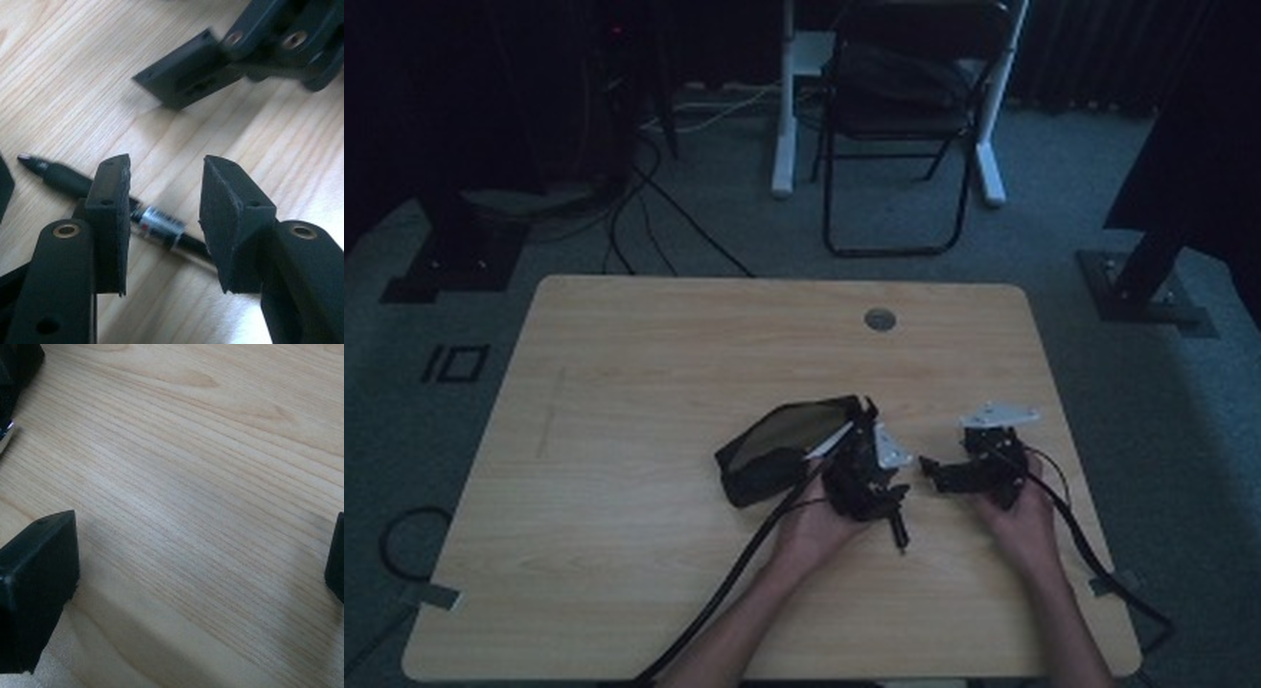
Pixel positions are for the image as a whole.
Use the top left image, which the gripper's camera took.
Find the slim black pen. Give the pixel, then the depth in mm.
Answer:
(70, 178), 117 mm

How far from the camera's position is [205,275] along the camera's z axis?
0.116 m

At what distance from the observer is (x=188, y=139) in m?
0.142

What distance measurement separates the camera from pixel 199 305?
111mm

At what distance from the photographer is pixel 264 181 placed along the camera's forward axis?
13.6 centimetres

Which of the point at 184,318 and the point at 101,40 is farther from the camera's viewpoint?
the point at 101,40

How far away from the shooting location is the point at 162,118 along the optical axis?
146 mm

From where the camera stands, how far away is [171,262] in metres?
0.117

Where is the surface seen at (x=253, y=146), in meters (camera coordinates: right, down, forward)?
(0.035, -0.011, 0.143)

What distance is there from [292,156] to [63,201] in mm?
100

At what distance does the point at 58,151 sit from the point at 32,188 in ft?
0.066

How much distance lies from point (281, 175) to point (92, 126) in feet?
0.282

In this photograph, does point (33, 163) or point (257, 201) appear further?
point (33, 163)

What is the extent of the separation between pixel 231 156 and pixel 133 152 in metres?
0.043

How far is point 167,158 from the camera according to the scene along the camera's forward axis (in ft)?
0.448

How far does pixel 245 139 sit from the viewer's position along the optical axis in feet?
0.475

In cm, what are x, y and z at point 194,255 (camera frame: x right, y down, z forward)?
(0.8, 3.0, 11.4)

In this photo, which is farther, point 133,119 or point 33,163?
point 133,119
